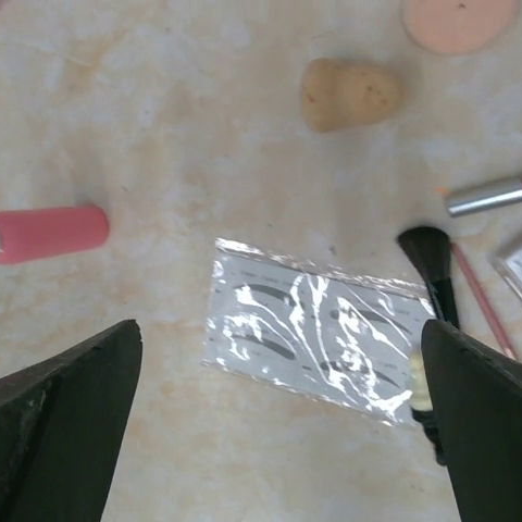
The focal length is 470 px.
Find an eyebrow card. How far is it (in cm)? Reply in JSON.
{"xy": [317, 332], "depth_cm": 30.9}
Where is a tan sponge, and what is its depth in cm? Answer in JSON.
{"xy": [349, 92], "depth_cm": 24.7}
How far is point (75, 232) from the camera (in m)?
0.317
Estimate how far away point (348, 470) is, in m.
0.319
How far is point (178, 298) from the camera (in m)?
0.338
